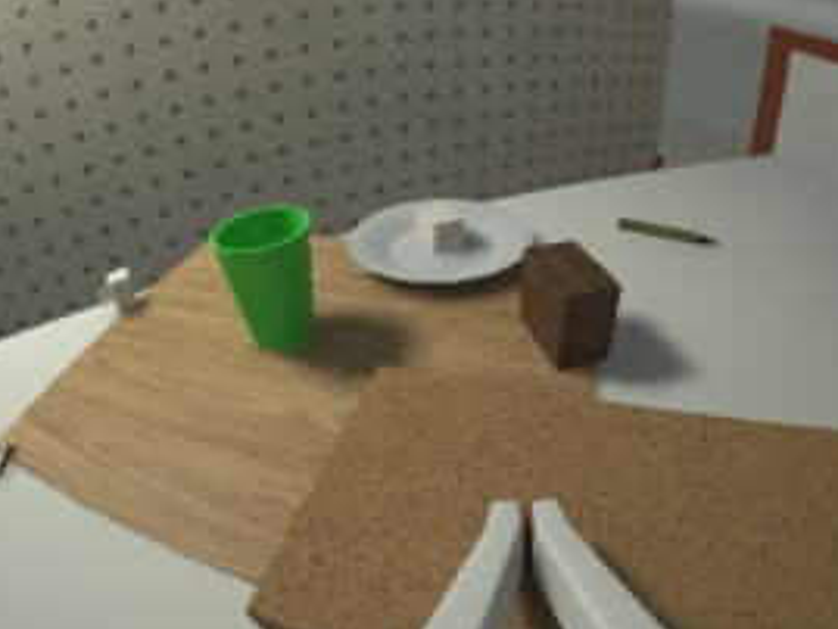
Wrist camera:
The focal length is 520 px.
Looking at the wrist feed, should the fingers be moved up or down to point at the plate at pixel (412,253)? I'd say up.
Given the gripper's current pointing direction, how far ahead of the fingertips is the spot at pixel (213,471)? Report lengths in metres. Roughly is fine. Around 0.12m to go.
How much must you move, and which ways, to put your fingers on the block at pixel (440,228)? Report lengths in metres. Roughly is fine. 0.06m to the left, 0.13m up and 0.35m forward to reach the block at pixel (440,228).
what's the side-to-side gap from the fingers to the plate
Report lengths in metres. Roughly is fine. 0.09m to the left.
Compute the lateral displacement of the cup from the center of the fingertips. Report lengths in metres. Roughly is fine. That's 0.17m to the left.
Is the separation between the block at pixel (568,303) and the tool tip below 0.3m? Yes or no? Yes
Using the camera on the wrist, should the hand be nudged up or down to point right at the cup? Move the hand up.
